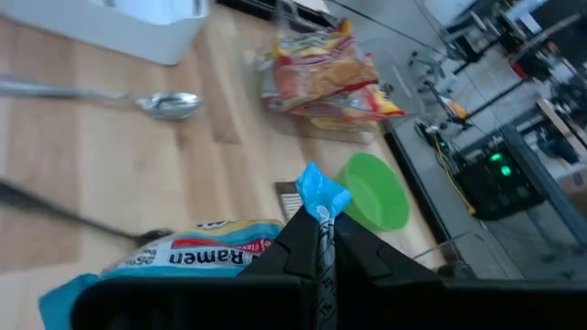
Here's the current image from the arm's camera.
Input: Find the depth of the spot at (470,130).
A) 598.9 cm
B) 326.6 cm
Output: B
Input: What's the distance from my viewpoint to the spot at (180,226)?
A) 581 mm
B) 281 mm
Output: B
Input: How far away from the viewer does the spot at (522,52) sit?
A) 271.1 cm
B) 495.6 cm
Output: A
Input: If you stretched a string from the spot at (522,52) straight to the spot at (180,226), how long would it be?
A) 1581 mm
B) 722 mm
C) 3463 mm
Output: C
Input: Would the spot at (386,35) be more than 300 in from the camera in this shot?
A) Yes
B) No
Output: B
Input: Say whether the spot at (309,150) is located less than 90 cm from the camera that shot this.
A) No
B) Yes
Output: B
